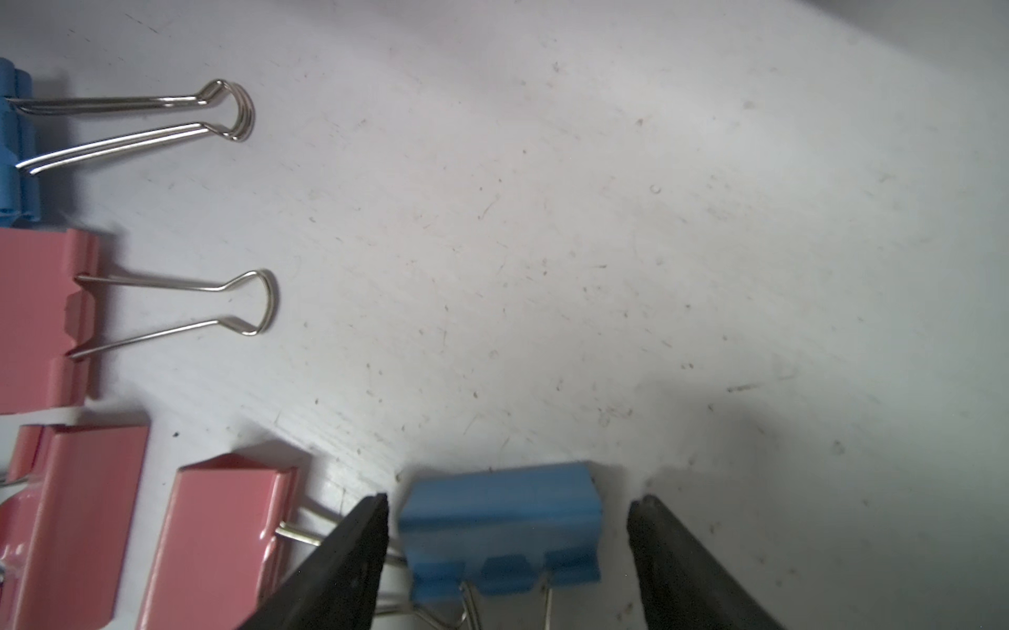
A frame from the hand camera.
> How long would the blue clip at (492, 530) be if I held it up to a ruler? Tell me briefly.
The object referred to as the blue clip at (492, 530) is roughly 5.1 cm long.
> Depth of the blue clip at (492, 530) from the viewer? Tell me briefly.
In this image, the depth of the blue clip at (492, 530) is roughly 8.9 cm.
